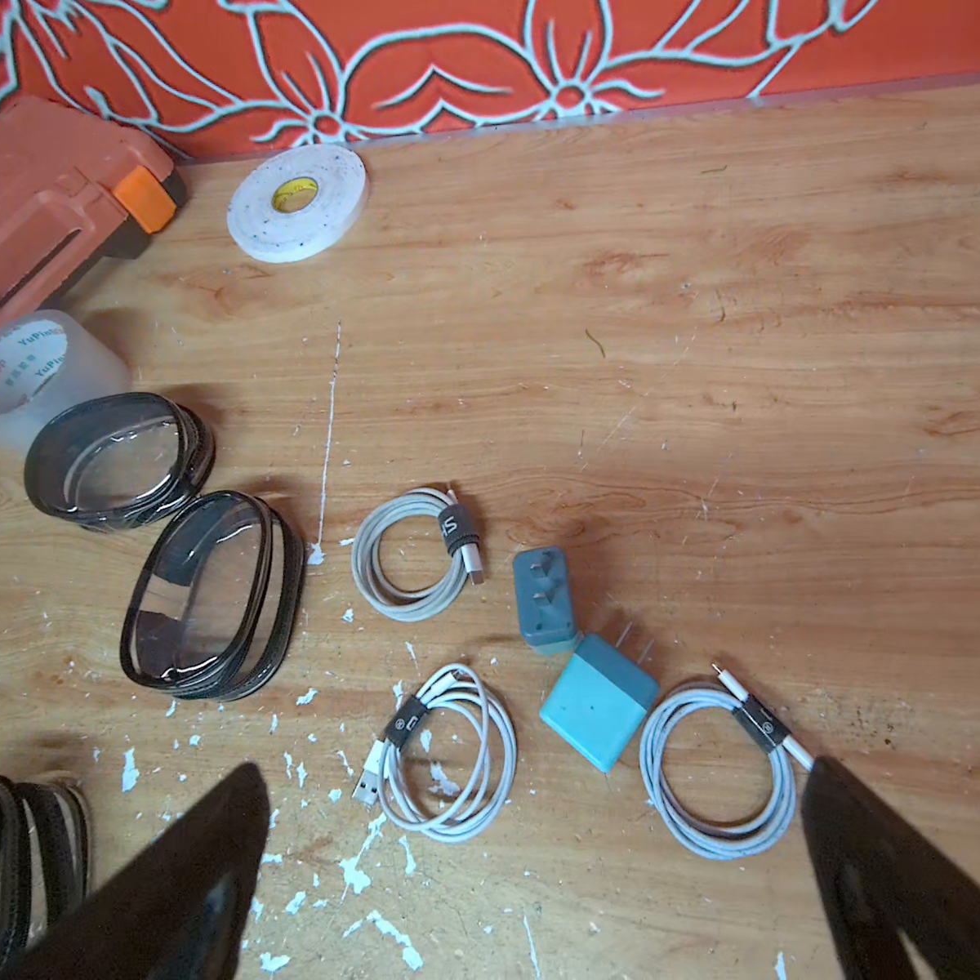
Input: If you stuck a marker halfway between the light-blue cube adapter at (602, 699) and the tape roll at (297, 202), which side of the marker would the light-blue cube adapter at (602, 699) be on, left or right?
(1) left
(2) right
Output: 2
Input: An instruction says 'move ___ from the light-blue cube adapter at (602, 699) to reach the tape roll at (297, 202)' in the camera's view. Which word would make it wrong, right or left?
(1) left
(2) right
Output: 2
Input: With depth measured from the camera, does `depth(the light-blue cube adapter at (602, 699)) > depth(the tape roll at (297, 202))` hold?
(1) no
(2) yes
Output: 1
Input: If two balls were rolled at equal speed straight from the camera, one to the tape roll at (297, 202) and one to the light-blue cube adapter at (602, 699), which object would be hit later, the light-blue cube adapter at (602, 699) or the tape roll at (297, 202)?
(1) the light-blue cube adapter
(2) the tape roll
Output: 2
